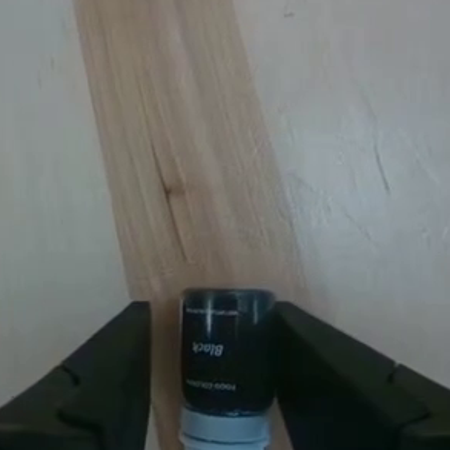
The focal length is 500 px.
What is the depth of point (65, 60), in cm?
11.1
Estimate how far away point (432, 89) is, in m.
0.11
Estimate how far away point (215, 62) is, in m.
0.11
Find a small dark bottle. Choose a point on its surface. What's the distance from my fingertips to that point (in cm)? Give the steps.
Where the fingertips would meet: pixel (211, 321), depth ~ 10.9 cm
Small dark bottle: pixel (228, 384), depth ~ 8.7 cm
Forward = object depth - fingertip depth = 8.7 - 10.9 = -2.2 cm
Right of the fingertips ~ 0.1 cm
Down from the fingertips ~ 0.7 cm
Total distance = sqrt(forward**2 + right**2 + down**2) = sqrt((-2.2)**2 + 0.1**2 + 0.7**2) = 2.3 cm
